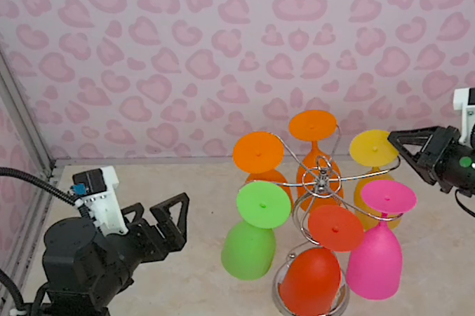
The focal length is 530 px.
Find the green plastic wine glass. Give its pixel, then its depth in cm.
(262, 207), 71.2 cm
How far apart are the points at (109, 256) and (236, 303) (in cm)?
38.7
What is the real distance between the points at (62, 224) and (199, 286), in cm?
45.4
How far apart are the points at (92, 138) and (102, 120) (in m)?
0.060
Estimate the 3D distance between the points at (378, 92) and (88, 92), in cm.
62.1
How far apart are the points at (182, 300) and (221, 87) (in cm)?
45.2
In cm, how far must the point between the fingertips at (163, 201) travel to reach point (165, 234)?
9.7
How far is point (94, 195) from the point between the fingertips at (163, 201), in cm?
13.3
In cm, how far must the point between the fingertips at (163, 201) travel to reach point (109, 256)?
14.5
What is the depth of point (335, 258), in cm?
74.7
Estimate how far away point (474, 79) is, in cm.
110.7
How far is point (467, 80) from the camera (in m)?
1.111
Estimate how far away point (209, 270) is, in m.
1.037
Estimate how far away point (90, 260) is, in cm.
58.7
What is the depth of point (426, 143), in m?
0.731
